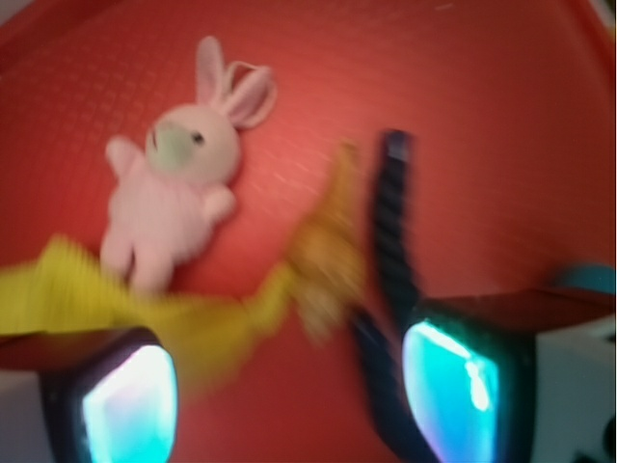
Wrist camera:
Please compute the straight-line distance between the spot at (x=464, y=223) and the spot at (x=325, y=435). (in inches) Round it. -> ~5 inches
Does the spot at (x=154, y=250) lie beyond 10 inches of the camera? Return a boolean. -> False
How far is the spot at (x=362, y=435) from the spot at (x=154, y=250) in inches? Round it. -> 5 inches
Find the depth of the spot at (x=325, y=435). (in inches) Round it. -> 6 inches, roughly.
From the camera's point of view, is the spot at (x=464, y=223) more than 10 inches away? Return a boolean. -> False
